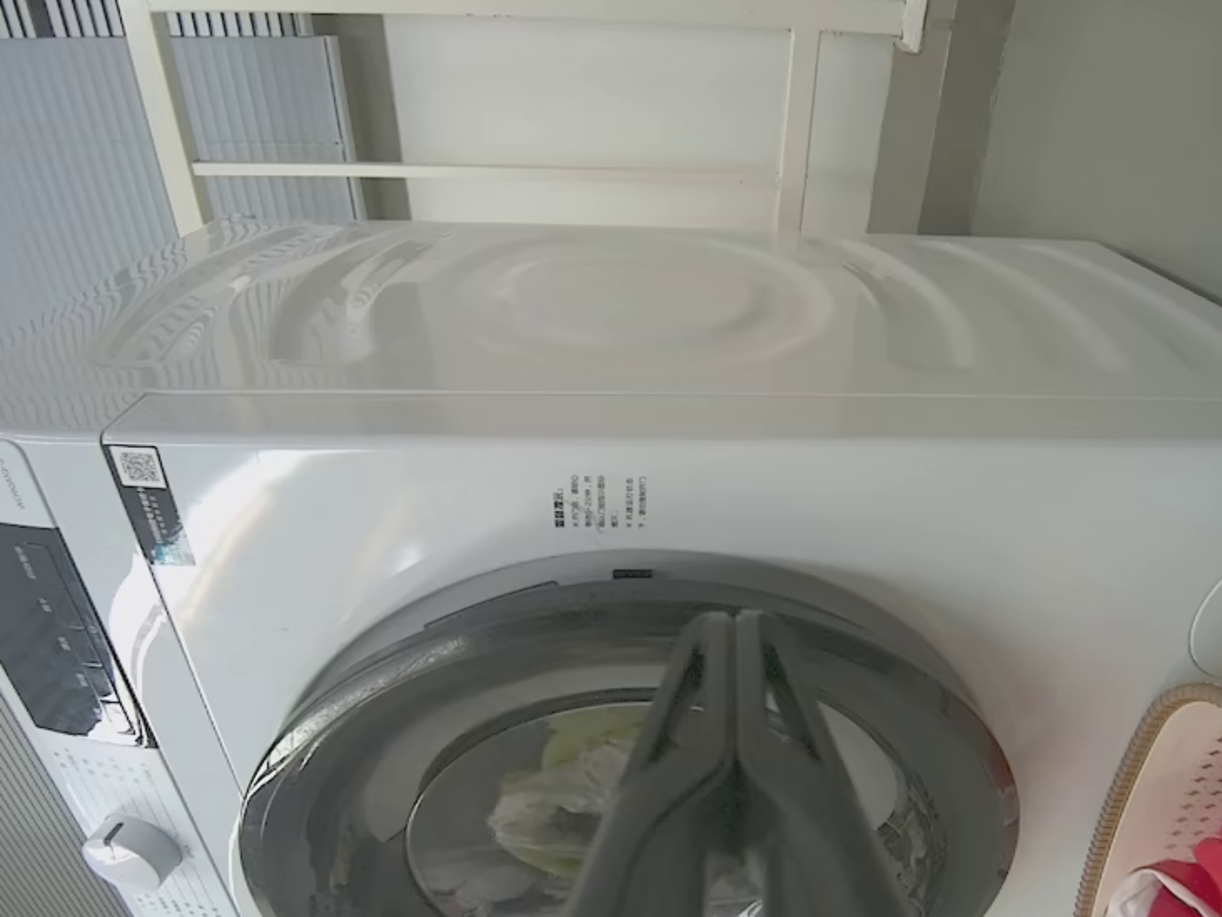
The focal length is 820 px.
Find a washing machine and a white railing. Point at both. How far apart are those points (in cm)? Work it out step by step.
Washing machine: pixel (343, 495), depth ≈ 37.2 cm
White railing: pixel (802, 10), depth ≈ 90.6 cm
Offset in the image plane ≈ 61.3 cm
Depth offset = 90.6 - 37.2 = 53.4 cm
Total distance = √(offset in the image plane² + depth offset²) = √(61.3² + 53.4²) = 81.3 cm
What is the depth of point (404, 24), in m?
0.924
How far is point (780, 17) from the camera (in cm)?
90.9
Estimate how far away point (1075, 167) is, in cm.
75.7
